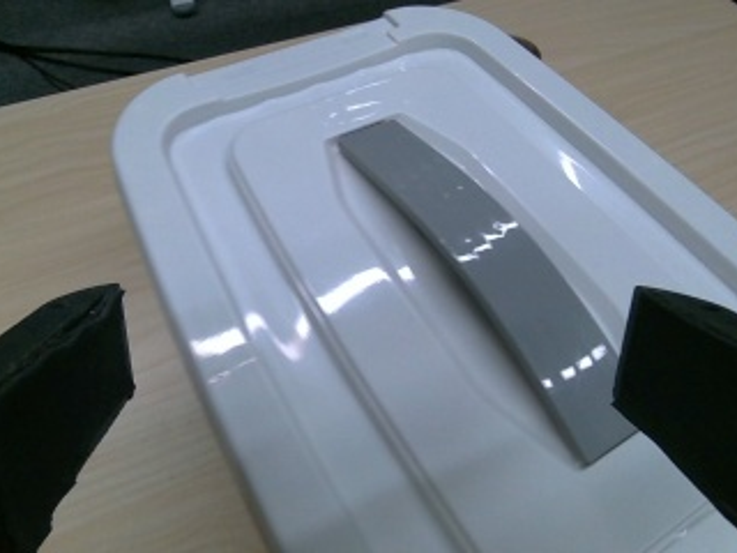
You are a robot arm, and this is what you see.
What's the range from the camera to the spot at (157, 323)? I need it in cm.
27.1

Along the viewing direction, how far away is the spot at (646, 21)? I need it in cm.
48.4

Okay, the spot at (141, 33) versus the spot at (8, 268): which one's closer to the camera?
spot at (8, 268)

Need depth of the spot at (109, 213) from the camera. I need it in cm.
30.9

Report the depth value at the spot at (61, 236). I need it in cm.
29.6

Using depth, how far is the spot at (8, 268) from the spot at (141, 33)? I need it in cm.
142.4

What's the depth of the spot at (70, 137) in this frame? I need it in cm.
34.0

